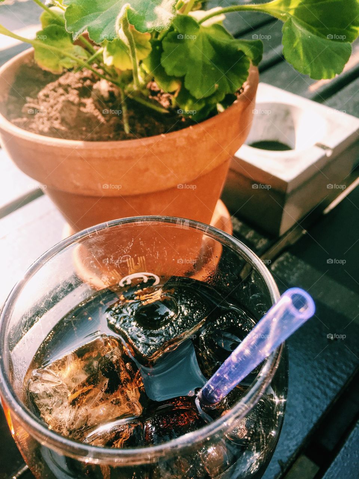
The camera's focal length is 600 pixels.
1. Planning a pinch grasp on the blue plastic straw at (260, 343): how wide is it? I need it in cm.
0.8 cm.
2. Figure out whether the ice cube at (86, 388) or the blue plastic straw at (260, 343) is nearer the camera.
The blue plastic straw.
